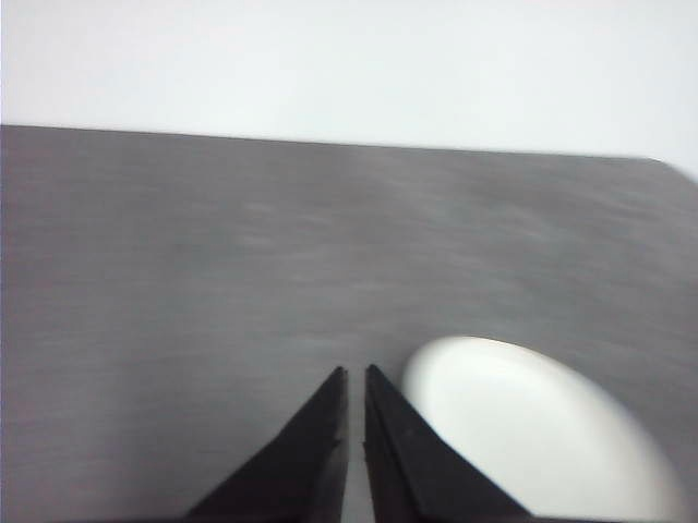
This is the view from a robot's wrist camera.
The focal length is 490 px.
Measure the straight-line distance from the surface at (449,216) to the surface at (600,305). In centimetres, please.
I get 23.2 cm.
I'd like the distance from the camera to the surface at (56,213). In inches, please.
It's 21.6 in away.
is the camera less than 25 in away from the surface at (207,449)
yes
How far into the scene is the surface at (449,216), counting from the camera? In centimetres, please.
It's about 72.6 cm away.
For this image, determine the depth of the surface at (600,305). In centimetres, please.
The camera is 62.4 cm from the surface at (600,305).
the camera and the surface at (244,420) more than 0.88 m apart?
no
